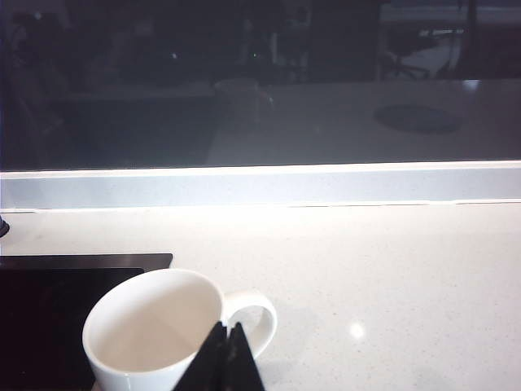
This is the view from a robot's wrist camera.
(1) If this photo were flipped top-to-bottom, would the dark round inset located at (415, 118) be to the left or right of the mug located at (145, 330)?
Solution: Right.
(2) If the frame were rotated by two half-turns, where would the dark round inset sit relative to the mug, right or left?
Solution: Right.
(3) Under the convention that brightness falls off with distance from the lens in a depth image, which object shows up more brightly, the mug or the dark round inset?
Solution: The mug.
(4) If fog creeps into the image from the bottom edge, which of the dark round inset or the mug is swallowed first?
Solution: The mug.
